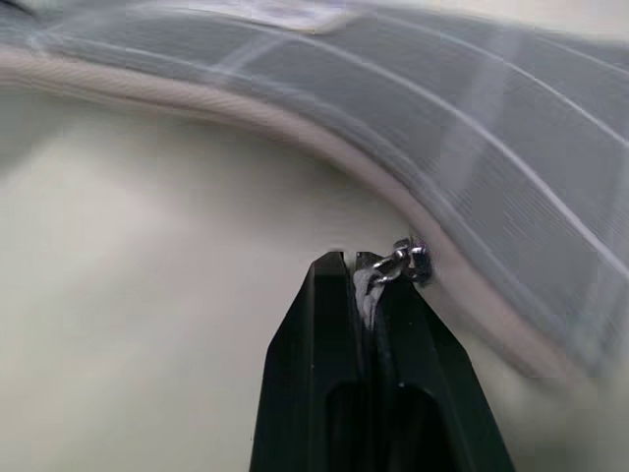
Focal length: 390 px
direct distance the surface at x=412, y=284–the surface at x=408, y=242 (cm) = 0.9
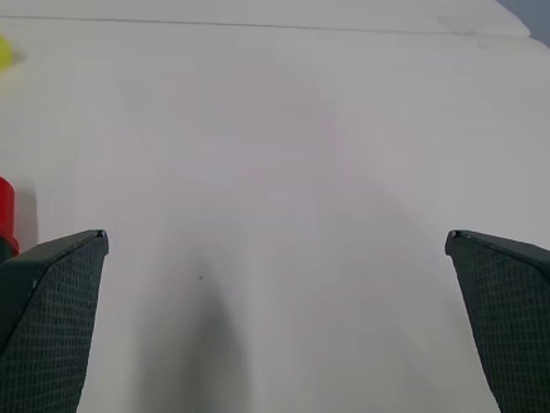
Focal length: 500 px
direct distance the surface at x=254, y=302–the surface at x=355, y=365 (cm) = 3.6
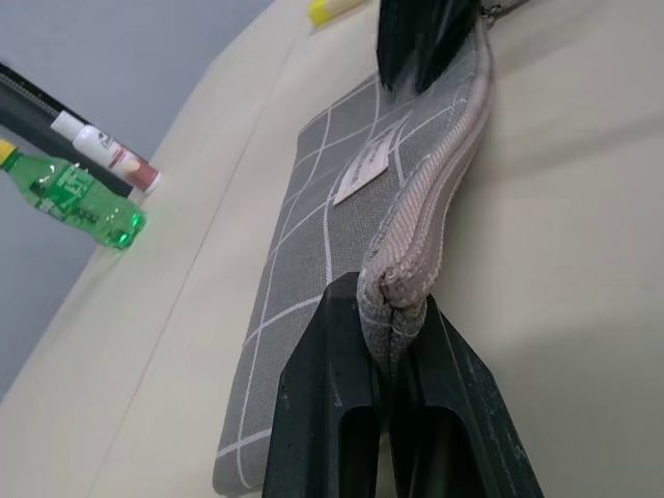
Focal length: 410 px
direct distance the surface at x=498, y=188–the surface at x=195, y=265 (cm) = 24.5
